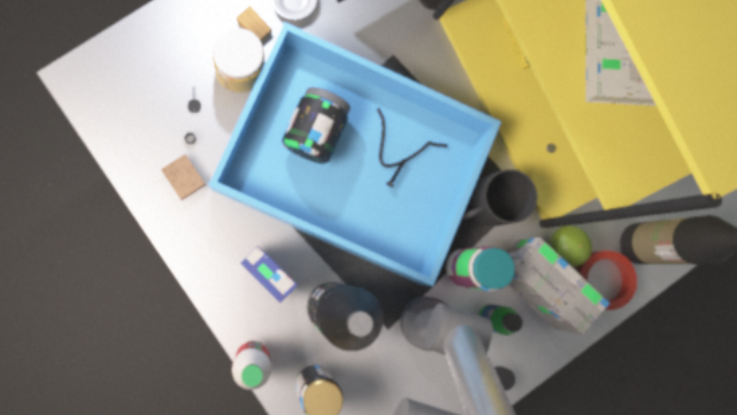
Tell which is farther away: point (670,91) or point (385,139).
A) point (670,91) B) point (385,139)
B) point (385,139)
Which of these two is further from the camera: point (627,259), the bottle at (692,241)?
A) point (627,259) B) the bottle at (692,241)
A) point (627,259)
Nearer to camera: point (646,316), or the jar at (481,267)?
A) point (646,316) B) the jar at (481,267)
B) the jar at (481,267)
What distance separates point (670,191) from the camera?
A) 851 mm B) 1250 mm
B) 1250 mm
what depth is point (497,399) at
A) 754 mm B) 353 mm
A) 754 mm
